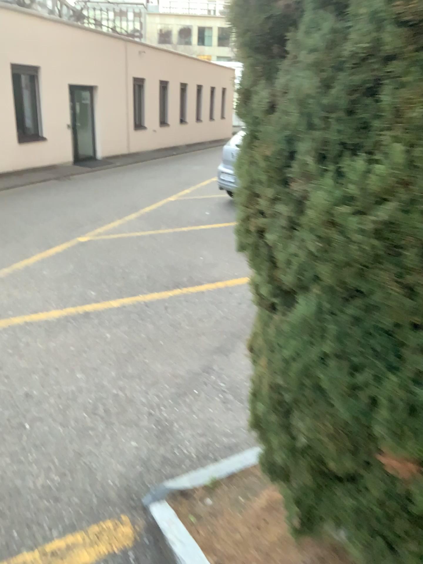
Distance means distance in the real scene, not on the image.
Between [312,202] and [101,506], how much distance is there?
5.20ft

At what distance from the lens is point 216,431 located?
7.83 ft

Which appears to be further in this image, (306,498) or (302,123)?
(306,498)

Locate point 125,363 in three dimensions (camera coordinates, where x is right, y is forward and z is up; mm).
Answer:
(-549, 3041, -567)

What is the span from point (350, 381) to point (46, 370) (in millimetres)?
2352

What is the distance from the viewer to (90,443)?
228 cm

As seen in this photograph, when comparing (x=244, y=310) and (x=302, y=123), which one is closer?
(x=302, y=123)

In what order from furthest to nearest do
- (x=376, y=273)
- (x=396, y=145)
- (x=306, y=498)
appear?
(x=306, y=498), (x=376, y=273), (x=396, y=145)

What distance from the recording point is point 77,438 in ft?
7.58

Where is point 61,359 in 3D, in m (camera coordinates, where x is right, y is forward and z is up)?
(-0.98, 3.10, -0.55)

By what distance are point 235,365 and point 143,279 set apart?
1794mm

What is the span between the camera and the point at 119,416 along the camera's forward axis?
2.49m

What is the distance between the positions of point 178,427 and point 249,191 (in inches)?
61.9

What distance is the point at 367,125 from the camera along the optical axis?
88 centimetres

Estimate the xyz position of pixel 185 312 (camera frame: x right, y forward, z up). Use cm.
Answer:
(-21, 384, -30)

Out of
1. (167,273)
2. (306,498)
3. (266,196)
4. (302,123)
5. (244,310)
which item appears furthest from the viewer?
(167,273)

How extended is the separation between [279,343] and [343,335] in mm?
208

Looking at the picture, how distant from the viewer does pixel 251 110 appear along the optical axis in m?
1.23

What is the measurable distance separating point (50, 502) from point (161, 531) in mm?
520

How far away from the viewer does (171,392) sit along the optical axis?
107 inches

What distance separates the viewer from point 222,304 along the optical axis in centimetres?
405

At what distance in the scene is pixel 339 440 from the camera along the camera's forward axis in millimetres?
1140
